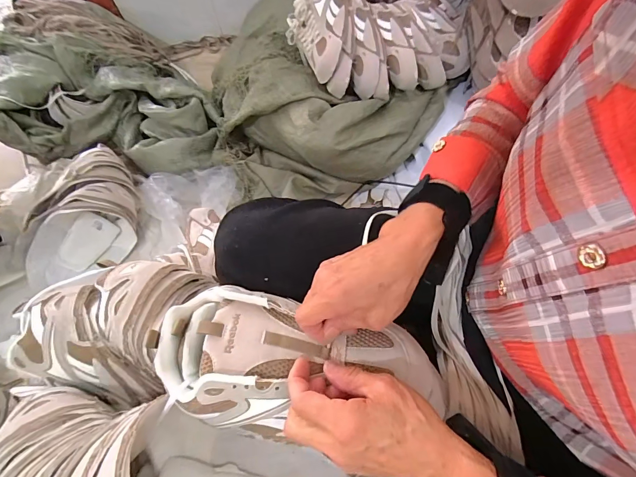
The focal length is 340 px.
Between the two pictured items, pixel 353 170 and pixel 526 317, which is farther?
pixel 353 170

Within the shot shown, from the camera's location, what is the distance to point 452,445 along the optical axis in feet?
0.742

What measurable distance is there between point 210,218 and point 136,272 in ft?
0.750

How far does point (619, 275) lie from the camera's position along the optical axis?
0.163m

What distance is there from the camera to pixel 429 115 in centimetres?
80.4

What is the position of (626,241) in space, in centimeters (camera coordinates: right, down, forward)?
(14.6, 0.1, 15.9)

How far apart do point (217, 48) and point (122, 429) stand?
130.8 cm

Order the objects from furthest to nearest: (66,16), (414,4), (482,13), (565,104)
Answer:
1. (66,16)
2. (414,4)
3. (482,13)
4. (565,104)

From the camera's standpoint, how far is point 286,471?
1.137 feet

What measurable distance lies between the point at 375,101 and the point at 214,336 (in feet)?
2.133

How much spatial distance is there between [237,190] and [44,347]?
56.0cm

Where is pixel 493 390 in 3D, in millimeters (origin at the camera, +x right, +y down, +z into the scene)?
(165, 144, 317)

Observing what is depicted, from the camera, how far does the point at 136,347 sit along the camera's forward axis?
402 mm

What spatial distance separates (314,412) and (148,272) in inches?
12.34

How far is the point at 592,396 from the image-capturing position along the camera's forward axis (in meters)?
0.173

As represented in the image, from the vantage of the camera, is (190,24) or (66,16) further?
(190,24)

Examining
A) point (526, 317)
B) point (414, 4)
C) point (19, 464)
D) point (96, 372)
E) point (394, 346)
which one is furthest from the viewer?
point (414, 4)

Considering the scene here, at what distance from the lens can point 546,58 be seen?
247 mm

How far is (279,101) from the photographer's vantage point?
0.773 metres

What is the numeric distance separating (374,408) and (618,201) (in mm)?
190

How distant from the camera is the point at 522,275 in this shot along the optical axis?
217mm

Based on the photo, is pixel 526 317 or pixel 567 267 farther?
pixel 526 317

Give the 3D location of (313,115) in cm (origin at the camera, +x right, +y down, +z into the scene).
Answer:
(-1.1, -26.9, 73.4)
